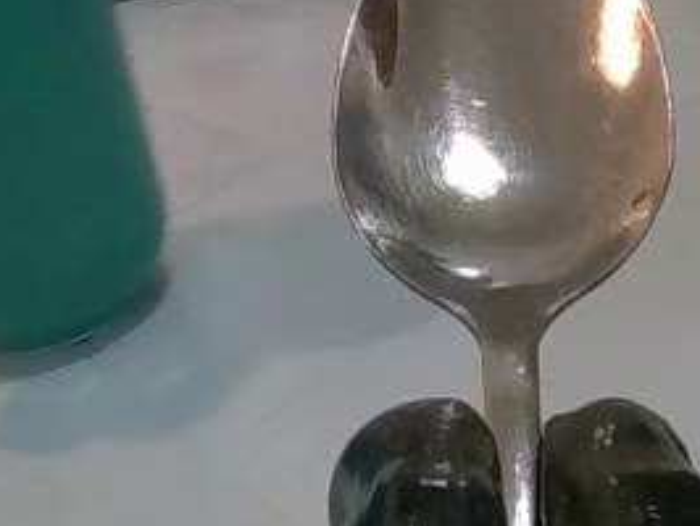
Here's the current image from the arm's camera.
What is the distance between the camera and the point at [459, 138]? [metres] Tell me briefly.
The point at [459, 138] has a depth from the camera of 0.121 m.
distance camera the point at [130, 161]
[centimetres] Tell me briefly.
The estimated depth of the point at [130, 161] from the camera is 25.9 cm.
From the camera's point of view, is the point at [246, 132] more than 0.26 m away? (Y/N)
Y
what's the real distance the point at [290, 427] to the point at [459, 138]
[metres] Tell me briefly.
The estimated distance from the point at [459, 138] to the point at [290, 427] is 0.112 m.
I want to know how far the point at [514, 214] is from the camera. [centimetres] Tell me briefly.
The depth of the point at [514, 214] is 11.8 cm.
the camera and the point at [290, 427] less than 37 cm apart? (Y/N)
Y
